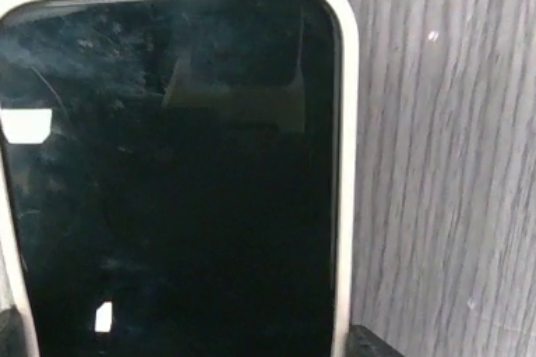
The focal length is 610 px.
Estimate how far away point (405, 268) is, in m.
0.143
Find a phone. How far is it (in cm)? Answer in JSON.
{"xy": [164, 80], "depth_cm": 11.6}
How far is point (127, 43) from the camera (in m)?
0.114
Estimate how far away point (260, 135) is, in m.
0.119
